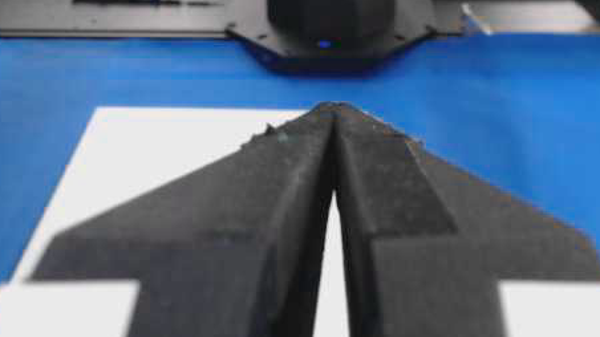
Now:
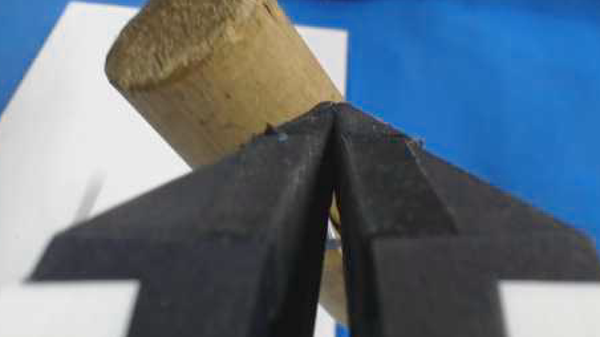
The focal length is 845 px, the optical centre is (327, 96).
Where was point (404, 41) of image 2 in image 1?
[423, 116]
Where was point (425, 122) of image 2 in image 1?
hidden
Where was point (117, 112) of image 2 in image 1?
hidden
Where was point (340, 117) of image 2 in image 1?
on the gripper
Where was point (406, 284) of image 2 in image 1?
on the gripper
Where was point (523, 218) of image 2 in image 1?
on the gripper
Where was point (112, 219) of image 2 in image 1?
on the gripper
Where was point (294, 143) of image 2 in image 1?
on the gripper
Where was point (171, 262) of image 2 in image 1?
on the gripper
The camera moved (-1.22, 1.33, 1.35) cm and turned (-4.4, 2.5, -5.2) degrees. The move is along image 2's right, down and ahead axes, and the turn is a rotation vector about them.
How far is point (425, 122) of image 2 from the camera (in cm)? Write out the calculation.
Same point in image 1: hidden, so can't triangulate
Depth: about 58.9 cm
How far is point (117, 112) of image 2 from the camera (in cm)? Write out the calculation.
Same point in image 1: hidden, so can't triangulate
Depth: about 55.2 cm
